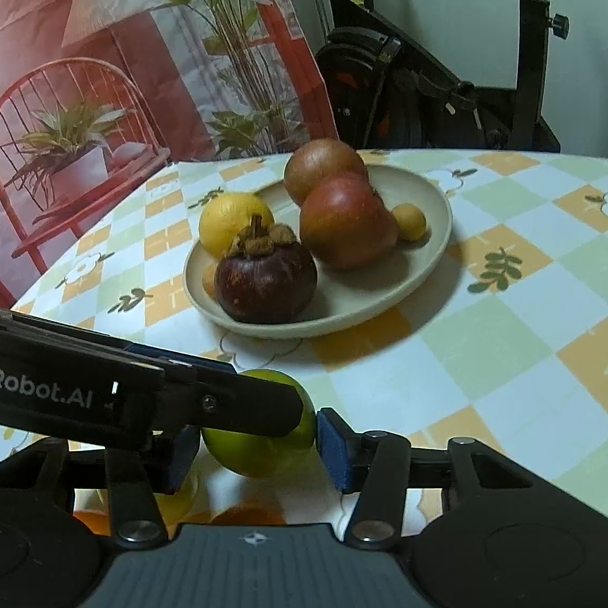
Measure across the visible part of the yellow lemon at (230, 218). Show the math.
Actual span ≈ 5.2 cm
Edges: (199, 239), (260, 199)
Span in pixels = √((260 - 199)² + (239 - 199)²) = 73 px
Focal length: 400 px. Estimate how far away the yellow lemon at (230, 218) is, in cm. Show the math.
Distance from the camera = focal length × actual span / span in pixels = 400 × 5.2 / 73 = 28.5 cm
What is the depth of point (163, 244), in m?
0.397
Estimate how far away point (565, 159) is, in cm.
26.1
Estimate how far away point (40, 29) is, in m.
0.599
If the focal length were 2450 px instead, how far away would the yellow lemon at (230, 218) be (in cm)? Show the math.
Distance from the camera = focal length × actual span / span in pixels = 2450 × 5.2 / 73 = 174.5 cm
